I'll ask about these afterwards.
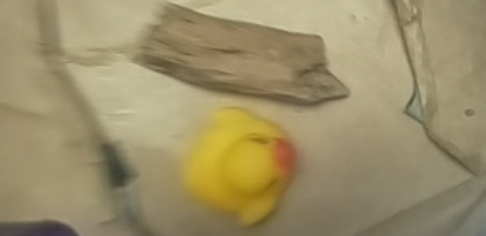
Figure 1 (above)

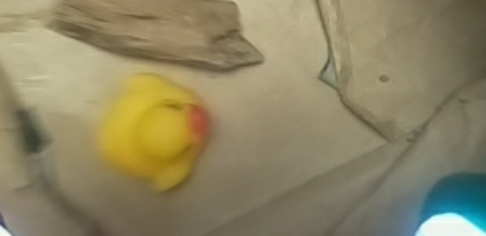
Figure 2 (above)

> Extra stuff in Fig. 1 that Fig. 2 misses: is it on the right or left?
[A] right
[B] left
B
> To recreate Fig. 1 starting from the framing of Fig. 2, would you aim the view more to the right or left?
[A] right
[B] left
B
